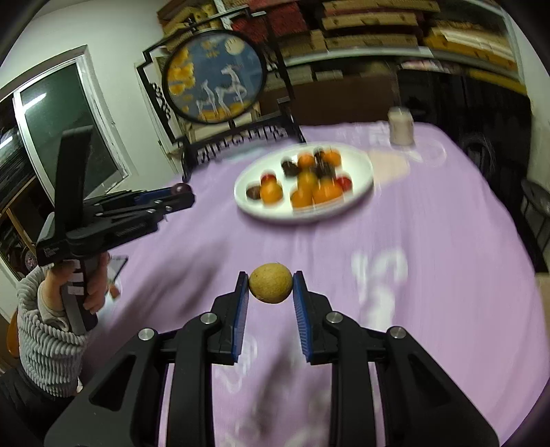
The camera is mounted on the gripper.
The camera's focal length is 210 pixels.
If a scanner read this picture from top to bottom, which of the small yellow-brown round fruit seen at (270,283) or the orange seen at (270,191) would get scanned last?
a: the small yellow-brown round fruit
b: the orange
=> a
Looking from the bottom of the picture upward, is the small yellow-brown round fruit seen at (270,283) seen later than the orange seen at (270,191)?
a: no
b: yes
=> a
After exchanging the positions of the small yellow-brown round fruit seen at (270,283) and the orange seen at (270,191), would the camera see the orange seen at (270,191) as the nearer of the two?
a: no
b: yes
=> b
